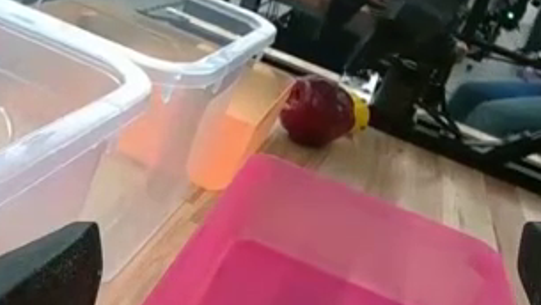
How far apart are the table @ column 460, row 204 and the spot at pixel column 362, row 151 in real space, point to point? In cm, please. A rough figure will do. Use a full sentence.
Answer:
A straight line from the table @ column 460, row 204 to the spot at pixel column 362, row 151 would be 12 cm long.
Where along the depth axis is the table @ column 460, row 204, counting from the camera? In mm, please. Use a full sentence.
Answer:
The camera is separated from the table @ column 460, row 204 by 625 mm.
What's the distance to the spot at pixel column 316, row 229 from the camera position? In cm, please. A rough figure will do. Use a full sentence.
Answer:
The spot at pixel column 316, row 229 has a depth from the camera of 42 cm.
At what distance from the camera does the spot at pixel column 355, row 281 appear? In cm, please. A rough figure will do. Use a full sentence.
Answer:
The distance from the camera to the spot at pixel column 355, row 281 is 43 cm.
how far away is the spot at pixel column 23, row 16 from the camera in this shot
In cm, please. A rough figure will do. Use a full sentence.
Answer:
In camera coordinates, the spot at pixel column 23, row 16 has a depth of 27 cm.
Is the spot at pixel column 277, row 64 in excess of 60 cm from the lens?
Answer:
yes
